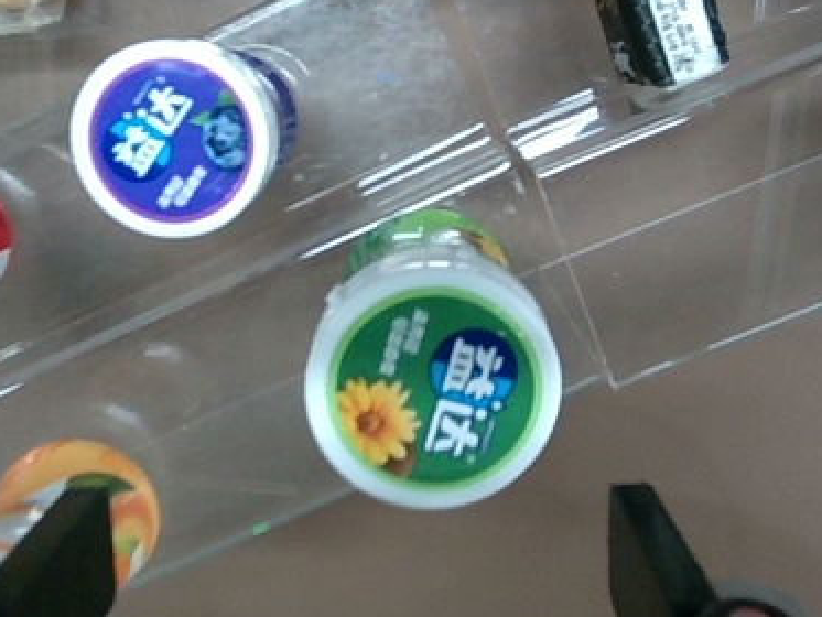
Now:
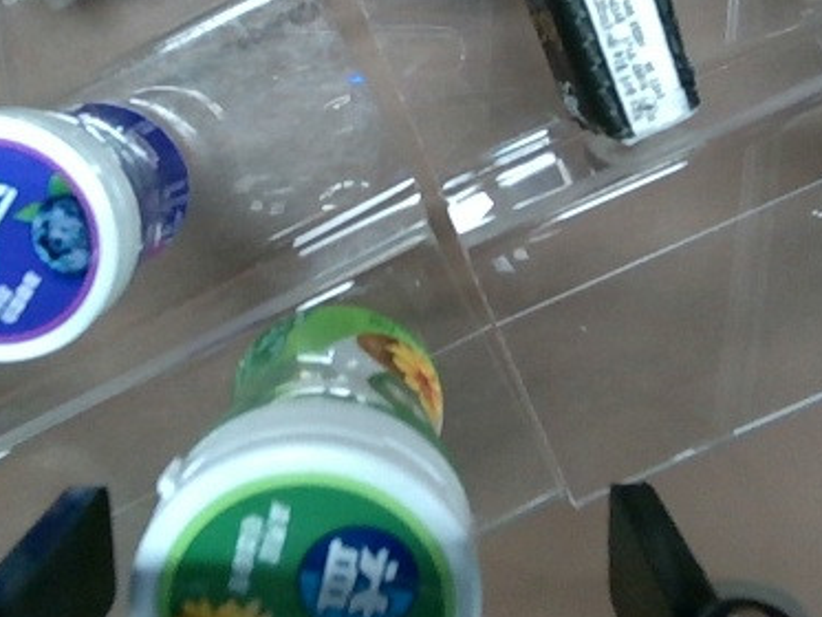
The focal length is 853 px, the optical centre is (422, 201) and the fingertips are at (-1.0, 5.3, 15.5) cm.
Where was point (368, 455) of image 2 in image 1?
[483, 279]
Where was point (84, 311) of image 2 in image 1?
[238, 199]
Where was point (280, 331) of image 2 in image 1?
[393, 220]
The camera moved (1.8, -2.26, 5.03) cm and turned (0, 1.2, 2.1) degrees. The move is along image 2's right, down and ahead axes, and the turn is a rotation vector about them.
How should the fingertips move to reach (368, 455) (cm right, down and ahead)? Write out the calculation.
In image 1: (483, 279)
Lens distortion: small
Corrected for the turn = (483, 279) rotated by (0, -1.2, -2.1) degrees = (468, 277)
Shift in y = 277 − 455 = -178 px
Pixels from centre = 277 − 201 = 76 px
Depth = (focal length × move down − pixels from centre × move ahead) ÷ shift = (853 × (-2.26) − 76 × 5.03) ÷ (-178) = (-1927.78 − 382.28) ÷ (-178) = -2310.06 ÷ (-178) = 13.0 cm
Right of the camera = (x − centre x) × depth ÷ focal length = (368 − 422) × 13.0 ÷ 853 = -0.8 cm
Down from the camera = (y − centre y) × depth ÷ focal length = (455 − 201) × 13.0 ÷ 853 = 3.9 cm
From the fingertips = (right, down, depth) − fingertips = (-0.8, 3.9, 13.0) − (-1.0, 5.3, 15.5) = (0.2, -1.4, -2.5) cm
Between the fingers? maybe
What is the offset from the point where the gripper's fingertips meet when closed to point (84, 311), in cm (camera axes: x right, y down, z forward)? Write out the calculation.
In image 1: (238, 199)
Lens distortion: small
Corrected for the turn = (238, 199) rotated by (0, -1.2, -2.1) degrees = (219, 206)
Shift in x = 219 − 84 = 135 px
Pixels from centre = 219 − 422 = -203 px
Depth = (focal length × move right − pixels from centre × move ahead) ÷ shift = (853 × 1.8 − (-203) × 5.03) ÷ 135 = (1535.4 − (-1021.09)) ÷ 135 = 2556.49 ÷ 135 = 18.9 cm
Right of the camera = (x − centre x) × depth ÷ focal length = (84 − 422) × 18.9 ÷ 853 = -7.5 cm
Down from the camera = (y − centre y) × depth ÷ focal length = (311 − 201) × 18.9 ÷ 853 = 2.4 cm
From the fingertips = (right, down, depth) − fingertips = (-7.5, 2.4, 18.9) − (-1.0, 5.3, 15.5) = (-6.5, -2.9, 3.4) cm
Between the fingers? no
